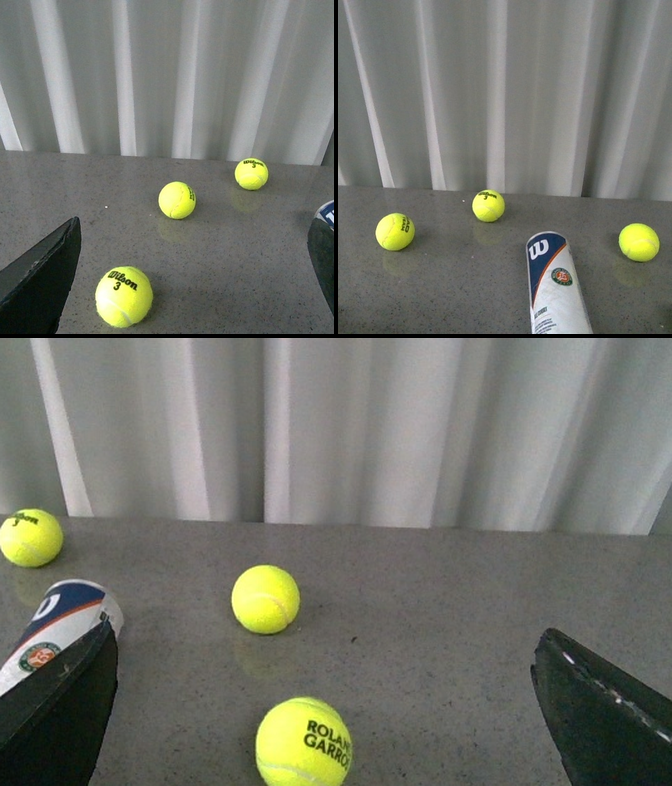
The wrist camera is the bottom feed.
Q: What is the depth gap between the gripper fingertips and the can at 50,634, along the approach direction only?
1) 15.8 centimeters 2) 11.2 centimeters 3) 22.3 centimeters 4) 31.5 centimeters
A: 3
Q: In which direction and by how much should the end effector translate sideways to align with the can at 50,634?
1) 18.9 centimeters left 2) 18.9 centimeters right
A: 1
